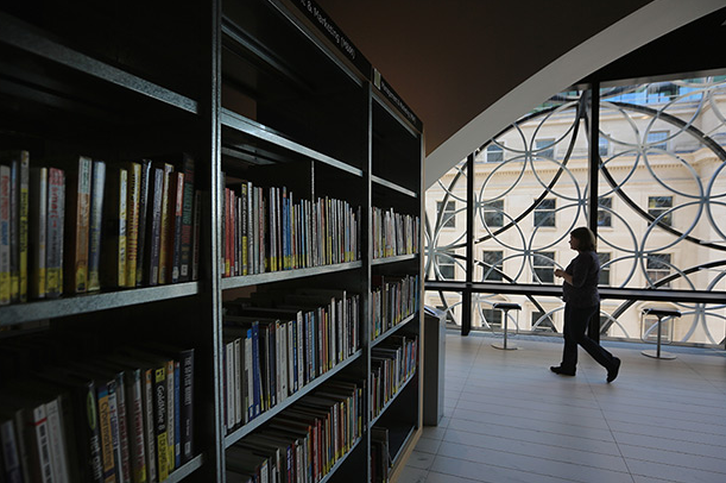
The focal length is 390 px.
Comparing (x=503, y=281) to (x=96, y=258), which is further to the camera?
(x=503, y=281)

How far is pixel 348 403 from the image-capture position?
6.15ft

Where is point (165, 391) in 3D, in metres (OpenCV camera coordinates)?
(-0.48, 0.37, 0.94)

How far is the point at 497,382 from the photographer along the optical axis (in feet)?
14.1

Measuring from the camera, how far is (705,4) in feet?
11.0

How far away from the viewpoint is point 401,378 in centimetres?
271

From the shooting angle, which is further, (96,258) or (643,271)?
(643,271)

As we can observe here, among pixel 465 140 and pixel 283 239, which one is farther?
pixel 465 140

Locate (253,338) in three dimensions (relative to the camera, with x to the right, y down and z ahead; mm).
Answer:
(-351, 314, 1252)

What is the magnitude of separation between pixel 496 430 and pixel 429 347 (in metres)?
0.87

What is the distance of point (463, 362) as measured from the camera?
16.6 feet

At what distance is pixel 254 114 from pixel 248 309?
4.27 feet

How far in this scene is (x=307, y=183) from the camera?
1.61m

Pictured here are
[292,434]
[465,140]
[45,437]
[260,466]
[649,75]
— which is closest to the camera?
[45,437]

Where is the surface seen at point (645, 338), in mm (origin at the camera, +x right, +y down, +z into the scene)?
(4455, 1531, 5939)

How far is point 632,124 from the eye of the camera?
590 centimetres

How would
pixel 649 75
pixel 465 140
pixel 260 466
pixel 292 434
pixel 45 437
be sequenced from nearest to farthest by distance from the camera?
pixel 45 437 < pixel 260 466 < pixel 292 434 < pixel 465 140 < pixel 649 75

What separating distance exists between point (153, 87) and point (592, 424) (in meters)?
3.98

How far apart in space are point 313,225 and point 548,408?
129 inches

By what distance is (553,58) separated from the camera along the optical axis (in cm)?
352

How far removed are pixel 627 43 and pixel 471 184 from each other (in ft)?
10.5

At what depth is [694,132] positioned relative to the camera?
5.62m

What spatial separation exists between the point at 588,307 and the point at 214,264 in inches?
179
